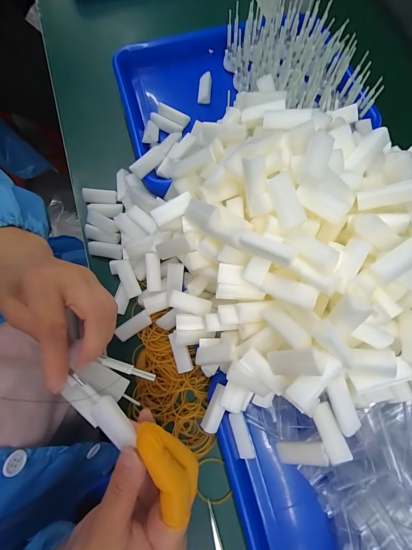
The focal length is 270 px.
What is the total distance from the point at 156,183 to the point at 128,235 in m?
0.075

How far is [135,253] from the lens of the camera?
0.329 m

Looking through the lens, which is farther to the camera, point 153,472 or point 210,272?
point 210,272

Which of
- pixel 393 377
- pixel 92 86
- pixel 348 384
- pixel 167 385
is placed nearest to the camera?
pixel 393 377

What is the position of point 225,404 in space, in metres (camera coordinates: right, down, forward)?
(0.018, 0.120, 0.252)

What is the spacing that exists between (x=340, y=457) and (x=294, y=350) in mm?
107

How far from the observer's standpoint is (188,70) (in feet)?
1.406

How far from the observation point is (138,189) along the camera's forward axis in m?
0.347

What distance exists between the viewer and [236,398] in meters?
0.252

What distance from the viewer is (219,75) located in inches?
16.99

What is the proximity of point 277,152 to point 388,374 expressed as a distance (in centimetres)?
20.9

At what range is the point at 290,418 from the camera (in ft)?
0.970

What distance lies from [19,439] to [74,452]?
0.095m

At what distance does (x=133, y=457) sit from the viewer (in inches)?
7.12

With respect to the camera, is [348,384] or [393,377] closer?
[393,377]

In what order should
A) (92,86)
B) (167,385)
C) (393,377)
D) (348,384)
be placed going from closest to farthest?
(393,377) < (348,384) < (167,385) < (92,86)

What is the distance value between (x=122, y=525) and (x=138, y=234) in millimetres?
264

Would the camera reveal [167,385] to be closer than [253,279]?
No

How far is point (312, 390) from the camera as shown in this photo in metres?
0.200

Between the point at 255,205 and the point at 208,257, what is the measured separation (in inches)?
2.65

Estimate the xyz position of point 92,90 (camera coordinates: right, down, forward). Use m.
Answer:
(-0.258, -0.420, 0.617)

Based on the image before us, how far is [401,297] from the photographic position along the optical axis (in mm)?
240

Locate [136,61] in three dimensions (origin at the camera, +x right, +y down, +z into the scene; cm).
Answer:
(-10.7, -33.0, 42.0)
